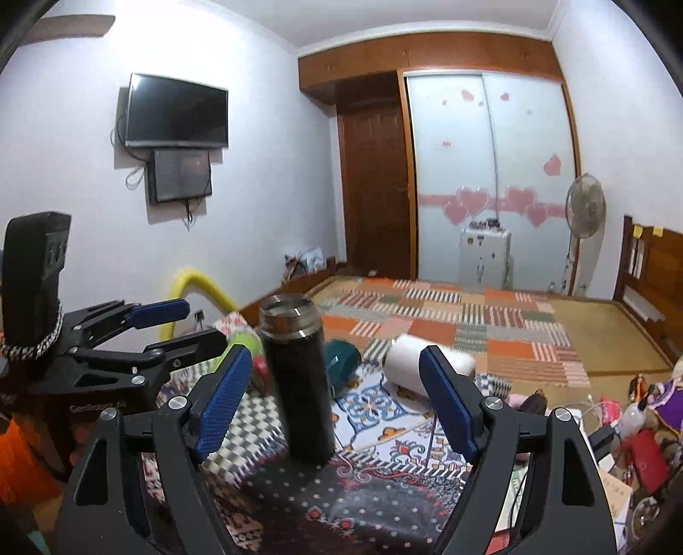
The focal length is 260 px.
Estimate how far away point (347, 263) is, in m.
3.257
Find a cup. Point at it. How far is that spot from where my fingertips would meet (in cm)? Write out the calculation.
Where the fingertips would meet: at (336, 357), depth ≈ 12.9 cm
Cup: at (299, 384), depth ≈ 23.7 cm
Ahead = object depth - fingertip depth = 23.7 - 12.9 = 10.8 cm
Right of the fingertips ≈ -3.5 cm
Down from the fingertips ≈ 5.9 cm
Total distance = √(ahead² + right² + down²) = √(10.8² + (-3.5)² + 5.9²) = 12.8 cm
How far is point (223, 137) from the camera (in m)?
1.363
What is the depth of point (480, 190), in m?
1.812
